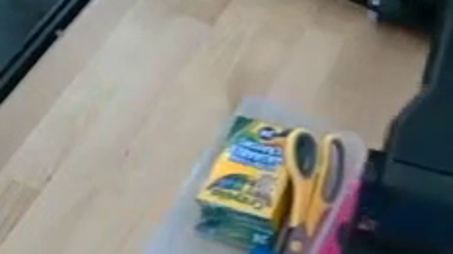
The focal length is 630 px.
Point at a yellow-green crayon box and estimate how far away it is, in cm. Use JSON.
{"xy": [247, 186], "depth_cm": 56.4}
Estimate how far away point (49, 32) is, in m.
0.679
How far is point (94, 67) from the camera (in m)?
0.667
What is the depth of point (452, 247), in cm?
31.8
